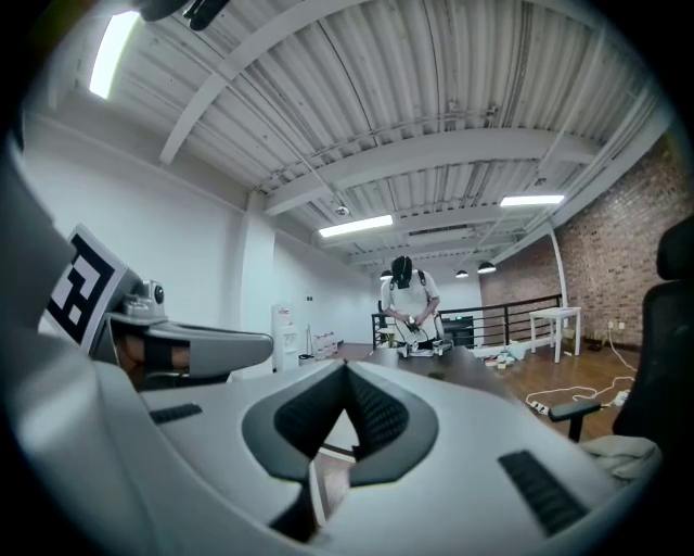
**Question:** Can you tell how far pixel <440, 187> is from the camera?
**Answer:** About 2.339 meters.

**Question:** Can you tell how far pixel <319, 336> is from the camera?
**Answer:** About 3.755 meters.

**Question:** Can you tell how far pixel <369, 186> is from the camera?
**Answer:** About 2.418 meters.

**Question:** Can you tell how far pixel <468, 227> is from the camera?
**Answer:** About 3.203 meters.

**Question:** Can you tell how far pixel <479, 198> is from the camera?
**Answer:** About 2.488 meters.

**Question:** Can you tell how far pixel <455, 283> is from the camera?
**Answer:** About 5.087 meters.

